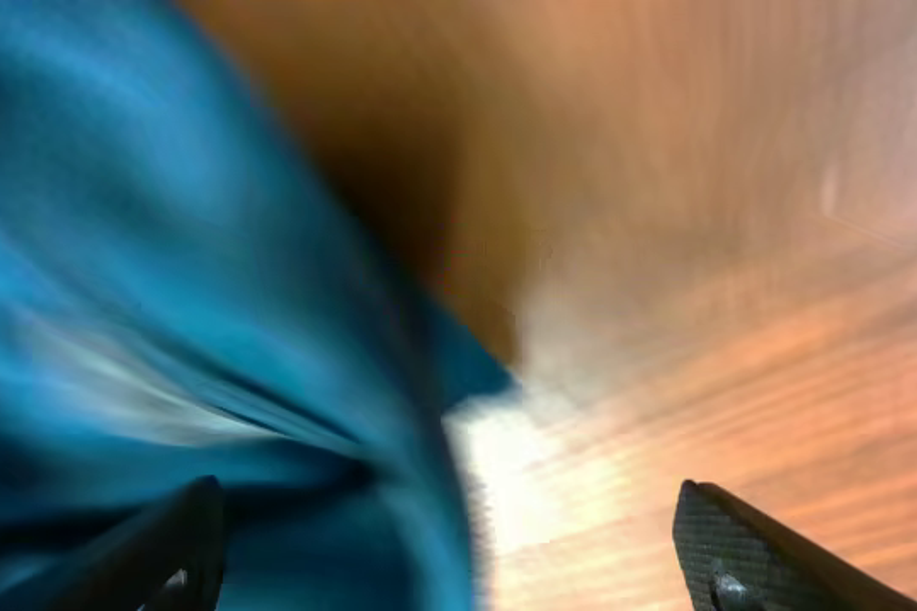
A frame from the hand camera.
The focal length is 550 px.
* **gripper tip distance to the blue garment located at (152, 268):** 11 centimetres.
